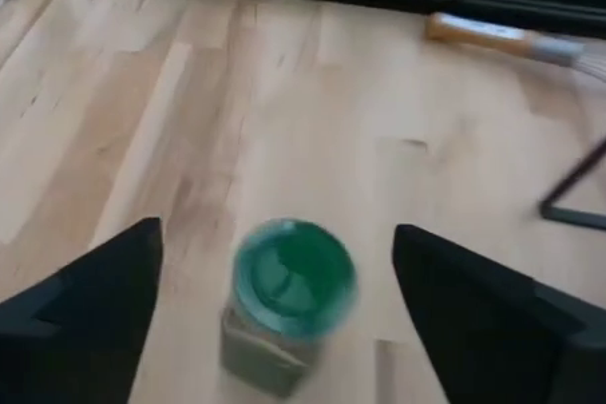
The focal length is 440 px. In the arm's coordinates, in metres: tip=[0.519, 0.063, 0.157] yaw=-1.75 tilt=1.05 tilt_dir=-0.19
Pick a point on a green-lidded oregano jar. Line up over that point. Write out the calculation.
Green-lidded oregano jar: pixel (284, 301)
Spot straight below the gripper: (266, 315)
Error right in the picture ~ 0.006 m
Error up in the picture ~ 0.004 m
Picture right, in the arm's axes = (cos(yaw), sin(yaw)) = (cos(-1.75), sin(-1.75)) = (-0.178, -0.984)
Picture up, in the arm's axes = (-sin(yaw), cos(yaw)) = (0.984, -0.178)
Move = error right * picture right + error up * picture up = 0.006 * (-0.178, -0.984) + 0.004 * (0.984, -0.178) = (0.003, -0.007) m
Goal = tip + move = (0.519, 0.063) + (0.003, -0.007) = (0.522, 0.056) m
Distance to move = sqrt(0.003**2 + (-0.007)**2) = 0.008 m
Already lined up (within 0.02 m)? 0.008 < 0.02, so yes
